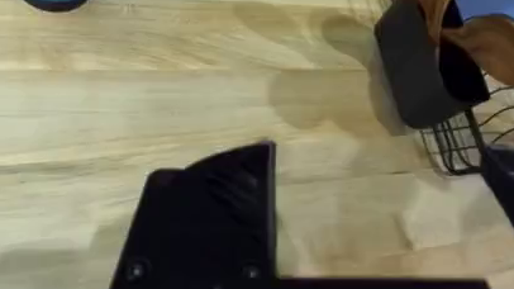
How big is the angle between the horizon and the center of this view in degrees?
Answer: 64 deg.
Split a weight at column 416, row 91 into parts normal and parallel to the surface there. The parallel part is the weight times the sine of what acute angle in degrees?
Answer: 80 deg.
